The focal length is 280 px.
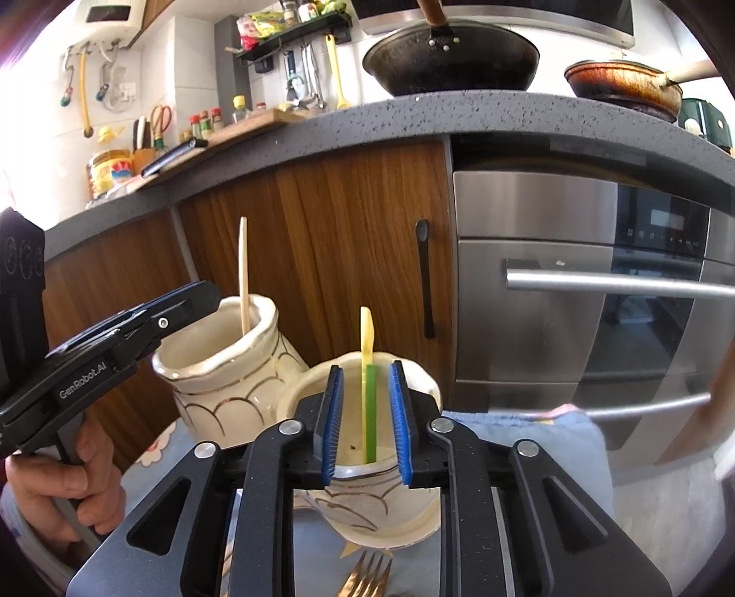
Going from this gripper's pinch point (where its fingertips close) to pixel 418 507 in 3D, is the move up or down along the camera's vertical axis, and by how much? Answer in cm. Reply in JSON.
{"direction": "down", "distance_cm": 7.2}

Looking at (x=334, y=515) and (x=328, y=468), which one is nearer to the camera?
(x=328, y=468)

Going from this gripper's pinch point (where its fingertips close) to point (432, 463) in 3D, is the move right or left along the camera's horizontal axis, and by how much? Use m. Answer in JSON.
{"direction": "right", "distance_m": 0.017}

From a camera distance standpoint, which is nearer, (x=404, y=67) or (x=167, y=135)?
(x=404, y=67)

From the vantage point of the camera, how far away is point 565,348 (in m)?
0.314

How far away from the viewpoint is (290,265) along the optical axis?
395mm

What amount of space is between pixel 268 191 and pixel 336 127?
0.462ft

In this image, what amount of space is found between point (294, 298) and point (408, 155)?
0.262 meters

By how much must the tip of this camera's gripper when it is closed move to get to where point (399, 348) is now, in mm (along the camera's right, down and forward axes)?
(43, 28, 273)

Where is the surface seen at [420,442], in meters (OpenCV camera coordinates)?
(0.016, 0.043, 0.079)

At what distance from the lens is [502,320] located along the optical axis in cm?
33.0

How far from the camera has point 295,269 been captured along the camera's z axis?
39.6cm

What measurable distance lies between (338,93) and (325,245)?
64.7 centimetres

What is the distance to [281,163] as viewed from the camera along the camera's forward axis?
305mm

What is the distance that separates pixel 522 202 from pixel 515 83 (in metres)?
0.316

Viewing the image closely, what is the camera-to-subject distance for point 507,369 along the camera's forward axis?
1.181ft

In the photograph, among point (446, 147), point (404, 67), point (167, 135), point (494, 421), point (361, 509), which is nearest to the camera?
point (361, 509)

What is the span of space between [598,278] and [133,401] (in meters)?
0.687

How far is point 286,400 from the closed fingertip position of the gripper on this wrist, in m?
0.046

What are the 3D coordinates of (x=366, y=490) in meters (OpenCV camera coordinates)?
(-0.001, 0.081, 0.103)

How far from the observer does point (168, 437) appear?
236 millimetres

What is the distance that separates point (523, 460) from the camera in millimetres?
62

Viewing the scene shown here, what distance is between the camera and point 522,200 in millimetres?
256

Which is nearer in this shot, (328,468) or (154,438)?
(328,468)

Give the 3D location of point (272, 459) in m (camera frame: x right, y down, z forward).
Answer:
(-0.026, 0.042, 0.064)

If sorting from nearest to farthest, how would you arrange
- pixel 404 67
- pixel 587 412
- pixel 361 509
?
pixel 361 509
pixel 587 412
pixel 404 67

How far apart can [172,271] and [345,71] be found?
0.780 m
